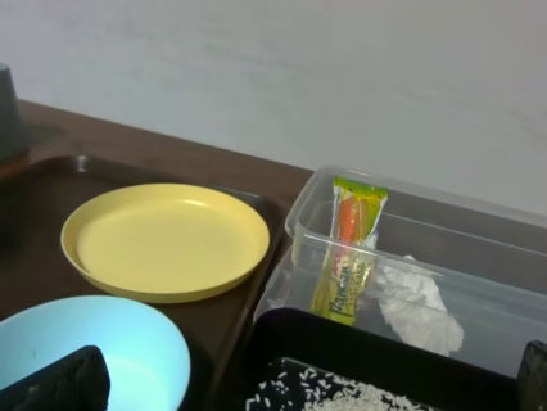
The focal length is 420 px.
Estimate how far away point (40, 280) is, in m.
0.337
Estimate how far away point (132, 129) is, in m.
0.645
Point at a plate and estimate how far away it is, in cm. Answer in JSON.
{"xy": [164, 240], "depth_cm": 40.5}
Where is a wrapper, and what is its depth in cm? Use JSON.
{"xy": [348, 251], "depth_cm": 30.7}
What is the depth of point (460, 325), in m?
0.331
